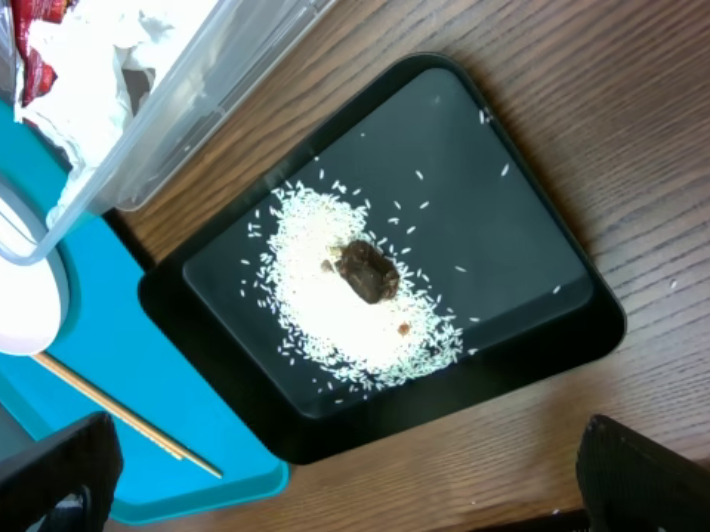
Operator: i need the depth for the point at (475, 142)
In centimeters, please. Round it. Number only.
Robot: 26
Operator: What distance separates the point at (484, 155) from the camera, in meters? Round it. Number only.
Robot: 0.27
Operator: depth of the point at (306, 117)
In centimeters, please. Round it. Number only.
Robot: 29
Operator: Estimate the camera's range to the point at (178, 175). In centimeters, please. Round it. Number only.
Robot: 33
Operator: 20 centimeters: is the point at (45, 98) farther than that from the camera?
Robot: yep
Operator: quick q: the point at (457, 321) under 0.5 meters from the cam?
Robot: yep
